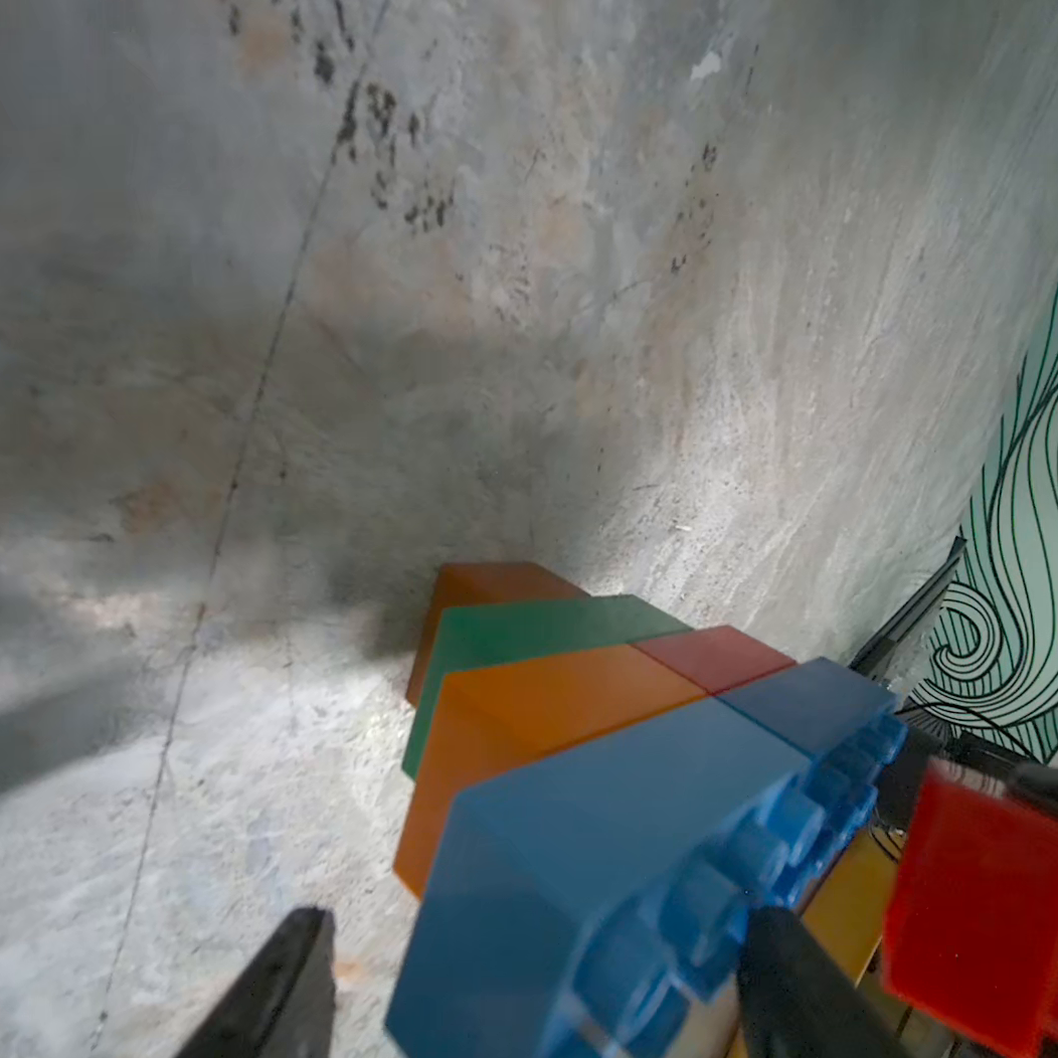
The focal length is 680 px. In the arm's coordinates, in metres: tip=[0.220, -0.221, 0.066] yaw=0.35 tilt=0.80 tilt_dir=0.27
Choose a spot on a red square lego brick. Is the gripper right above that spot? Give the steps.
Red square lego brick: at (1003, 876)
Spot straight below the gripper: (311, 711)
Offset right in the image ≈ 0.051 m
Offset up in the image ≈ 0.003 m
Image right, in the arm's axes = (cos(yaw), sin(yaw)) = (cos(0.35), sin(0.35)) = (0.939, 0.343)
Image up, in the arm's axes = (-sin(yaw), cos(yaw)) = (-0.343, 0.939)
Move = offset right × image right + offset up × image up = 0.051 × (0.939, 0.343) + 0.003 × (-0.343, 0.939) = (0.047, 0.020) m
Goal = tip + move = (0.220, -0.221) + (0.047, 0.020) = (0.267, -0.201) m
Distance to move = √(0.047² + 0.020²) = 0.051 m
Lined up (within 0.02 m)? 0.051 ≥ 0.02, so no
